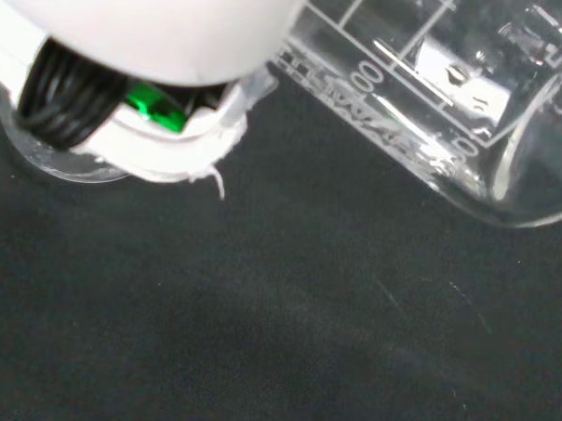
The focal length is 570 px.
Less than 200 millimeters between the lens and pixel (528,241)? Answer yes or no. No.
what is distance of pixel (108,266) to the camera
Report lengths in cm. 21.4 centimeters.
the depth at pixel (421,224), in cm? 26.6 centimeters.
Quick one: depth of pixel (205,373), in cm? 21.4 centimeters.
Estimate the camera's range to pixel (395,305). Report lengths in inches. 9.8 inches.
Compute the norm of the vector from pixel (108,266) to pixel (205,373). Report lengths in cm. 5.4 centimeters.
